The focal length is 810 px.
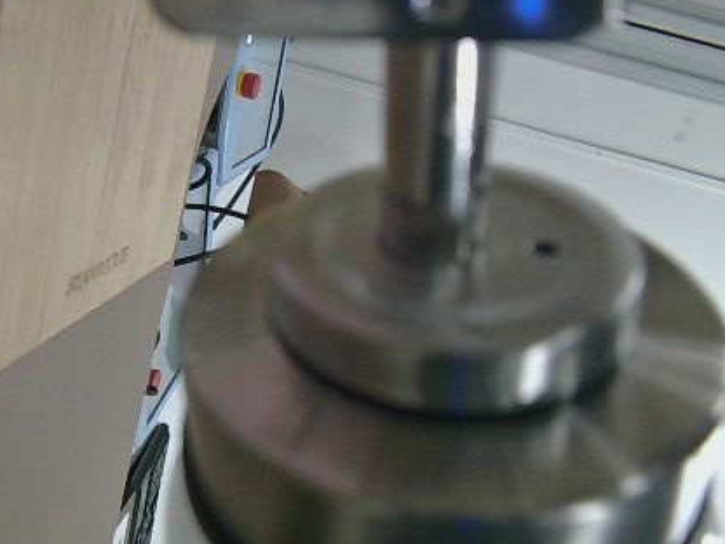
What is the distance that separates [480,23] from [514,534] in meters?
0.07

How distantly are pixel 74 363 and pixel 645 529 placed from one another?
39.1 centimetres

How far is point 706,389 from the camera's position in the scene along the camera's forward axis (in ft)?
0.43

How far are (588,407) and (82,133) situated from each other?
10.95 inches

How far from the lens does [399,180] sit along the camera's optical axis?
0.12m

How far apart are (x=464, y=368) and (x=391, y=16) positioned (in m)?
0.05

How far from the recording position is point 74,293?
0.38m

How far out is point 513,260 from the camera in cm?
13.1

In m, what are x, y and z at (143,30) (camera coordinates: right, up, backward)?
(-0.102, 0.112, -0.373)

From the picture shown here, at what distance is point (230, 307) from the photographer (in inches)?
5.26

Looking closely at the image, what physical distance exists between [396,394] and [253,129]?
94.2 cm

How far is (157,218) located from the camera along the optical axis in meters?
0.47

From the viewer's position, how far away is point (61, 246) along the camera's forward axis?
35.2 centimetres

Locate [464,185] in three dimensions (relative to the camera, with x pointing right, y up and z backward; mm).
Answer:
(15, 13, -120)

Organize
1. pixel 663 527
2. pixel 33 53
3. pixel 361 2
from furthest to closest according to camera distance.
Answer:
1. pixel 33 53
2. pixel 663 527
3. pixel 361 2

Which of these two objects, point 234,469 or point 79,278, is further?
point 79,278

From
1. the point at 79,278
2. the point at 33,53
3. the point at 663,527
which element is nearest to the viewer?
the point at 663,527

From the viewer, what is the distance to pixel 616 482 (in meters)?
0.11

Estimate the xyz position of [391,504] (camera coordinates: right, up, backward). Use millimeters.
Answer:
(4, -31, -107)

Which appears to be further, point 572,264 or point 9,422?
point 9,422

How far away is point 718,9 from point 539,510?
47.5 cm

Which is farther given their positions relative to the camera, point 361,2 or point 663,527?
point 663,527

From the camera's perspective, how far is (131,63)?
0.37m
